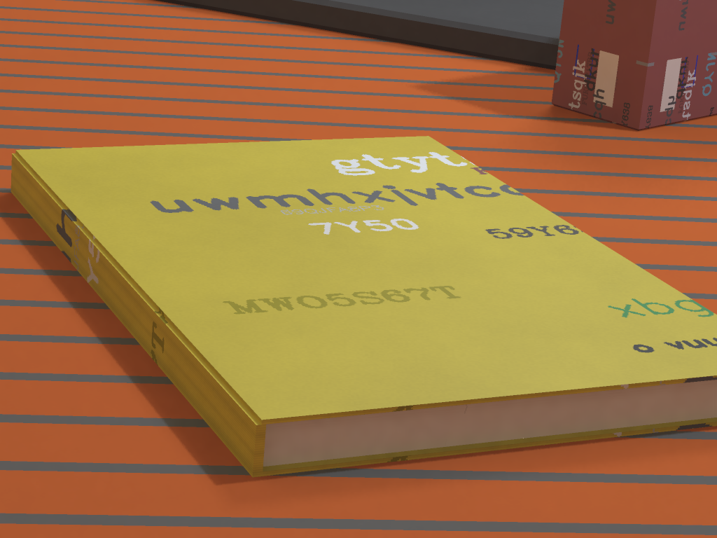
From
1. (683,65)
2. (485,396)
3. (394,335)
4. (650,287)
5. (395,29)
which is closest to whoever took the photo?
(485,396)

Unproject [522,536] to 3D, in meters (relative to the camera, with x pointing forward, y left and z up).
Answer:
(0.349, -0.030, -0.049)

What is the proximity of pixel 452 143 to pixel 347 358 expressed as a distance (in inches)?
8.80

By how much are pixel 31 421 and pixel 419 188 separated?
0.544 feet

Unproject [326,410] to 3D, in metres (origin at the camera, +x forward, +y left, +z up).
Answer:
(0.366, 0.006, -0.027)

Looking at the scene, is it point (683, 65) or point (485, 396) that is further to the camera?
point (683, 65)

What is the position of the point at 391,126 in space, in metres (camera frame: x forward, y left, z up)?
(0.620, -0.011, 0.046)

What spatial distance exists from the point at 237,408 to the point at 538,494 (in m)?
0.060

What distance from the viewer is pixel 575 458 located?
0.384 m

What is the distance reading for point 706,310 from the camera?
439 mm

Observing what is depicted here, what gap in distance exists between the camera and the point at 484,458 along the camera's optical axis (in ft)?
1.246

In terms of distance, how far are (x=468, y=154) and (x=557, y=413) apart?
216 millimetres

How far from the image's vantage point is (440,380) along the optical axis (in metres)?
0.385

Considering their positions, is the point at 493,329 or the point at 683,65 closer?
the point at 493,329

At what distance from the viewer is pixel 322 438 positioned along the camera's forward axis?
0.368 m

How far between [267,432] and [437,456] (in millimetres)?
37

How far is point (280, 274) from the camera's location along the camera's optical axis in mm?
438

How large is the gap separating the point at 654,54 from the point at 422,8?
0.139 meters

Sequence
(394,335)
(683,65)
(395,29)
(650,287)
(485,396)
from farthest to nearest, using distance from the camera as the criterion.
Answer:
(395,29)
(683,65)
(650,287)
(394,335)
(485,396)

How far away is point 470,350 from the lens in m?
0.402

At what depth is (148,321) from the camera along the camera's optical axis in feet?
1.361

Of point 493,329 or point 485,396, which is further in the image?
point 493,329

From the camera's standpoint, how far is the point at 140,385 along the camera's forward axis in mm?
400
